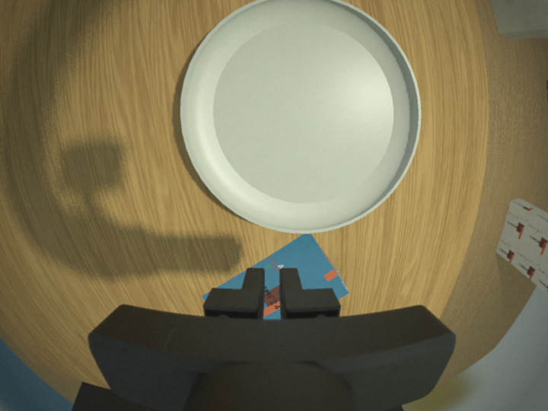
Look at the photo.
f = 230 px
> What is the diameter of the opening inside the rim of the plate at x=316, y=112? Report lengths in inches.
6 inches
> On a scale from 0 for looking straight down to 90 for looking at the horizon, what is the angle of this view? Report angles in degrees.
23°
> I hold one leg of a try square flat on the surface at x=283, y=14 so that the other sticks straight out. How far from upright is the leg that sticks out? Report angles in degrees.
22°
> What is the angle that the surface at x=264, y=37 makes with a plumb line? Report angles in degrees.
90°
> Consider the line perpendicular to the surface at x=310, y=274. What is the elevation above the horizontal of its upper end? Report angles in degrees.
66°
